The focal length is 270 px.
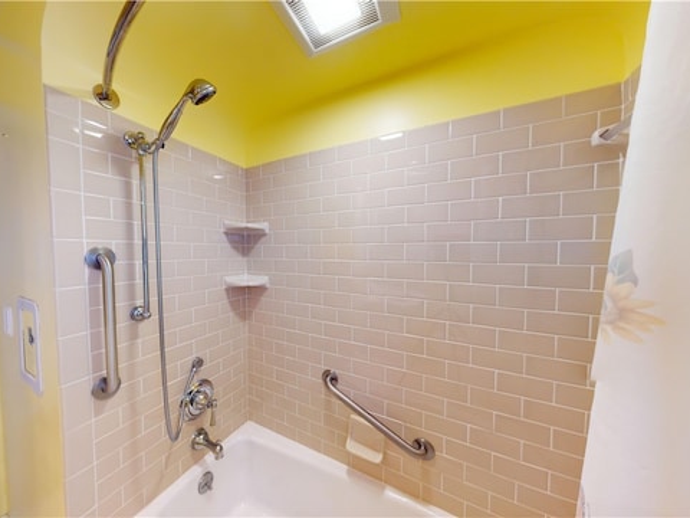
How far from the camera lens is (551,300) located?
973 mm

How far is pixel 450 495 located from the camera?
3.68ft

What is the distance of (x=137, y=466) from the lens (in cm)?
90

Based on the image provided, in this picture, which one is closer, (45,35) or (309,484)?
(45,35)

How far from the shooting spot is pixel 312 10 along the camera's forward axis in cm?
90

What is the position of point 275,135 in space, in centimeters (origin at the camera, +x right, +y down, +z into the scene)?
(-39, -63, 135)

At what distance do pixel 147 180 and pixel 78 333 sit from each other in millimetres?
570

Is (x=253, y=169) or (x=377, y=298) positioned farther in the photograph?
(x=253, y=169)

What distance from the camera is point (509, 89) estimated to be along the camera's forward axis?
1.00 meters

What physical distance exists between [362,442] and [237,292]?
0.92 metres

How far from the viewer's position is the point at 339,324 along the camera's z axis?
4.12ft

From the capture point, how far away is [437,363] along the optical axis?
1.11 metres

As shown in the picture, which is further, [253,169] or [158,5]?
[253,169]

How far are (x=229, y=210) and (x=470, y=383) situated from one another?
4.24 feet

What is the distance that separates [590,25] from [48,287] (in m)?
1.78

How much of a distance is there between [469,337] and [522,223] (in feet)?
1.42

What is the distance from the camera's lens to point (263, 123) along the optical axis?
4.51ft

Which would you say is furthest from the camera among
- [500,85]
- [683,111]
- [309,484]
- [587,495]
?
[309,484]

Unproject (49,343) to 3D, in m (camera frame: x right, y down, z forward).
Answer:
(-0.89, 0.25, 0.68)

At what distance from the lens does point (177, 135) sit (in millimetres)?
1023

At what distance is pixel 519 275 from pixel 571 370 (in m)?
0.32

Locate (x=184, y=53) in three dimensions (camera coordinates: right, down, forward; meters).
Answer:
(-0.62, -0.77, 0.93)

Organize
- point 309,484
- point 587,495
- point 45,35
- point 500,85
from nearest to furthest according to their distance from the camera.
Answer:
point 587,495
point 45,35
point 500,85
point 309,484
